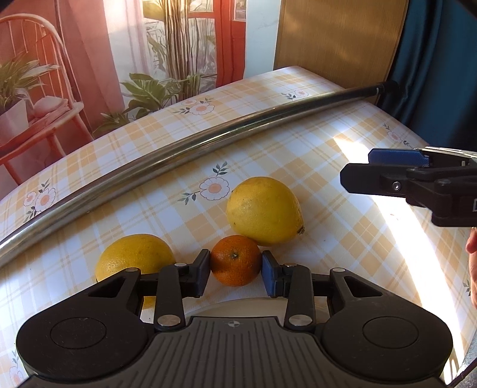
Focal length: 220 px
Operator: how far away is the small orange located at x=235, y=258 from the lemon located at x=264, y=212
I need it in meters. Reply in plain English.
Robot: The straight-line distance between the lemon located at x=264, y=212 and the small orange located at x=235, y=258 is 0.039 m.
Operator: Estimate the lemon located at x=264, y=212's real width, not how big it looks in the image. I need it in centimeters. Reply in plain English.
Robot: For the lemon located at x=264, y=212, the width is 5.5 cm.
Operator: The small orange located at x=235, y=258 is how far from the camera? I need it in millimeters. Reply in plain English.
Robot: From where the picture was taken, the small orange located at x=235, y=258 is about 141 mm away.
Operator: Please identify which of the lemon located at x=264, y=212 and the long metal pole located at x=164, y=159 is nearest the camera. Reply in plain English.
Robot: Looking at the lemon located at x=264, y=212 and the long metal pole located at x=164, y=159, what sits nearer the lens is the lemon.
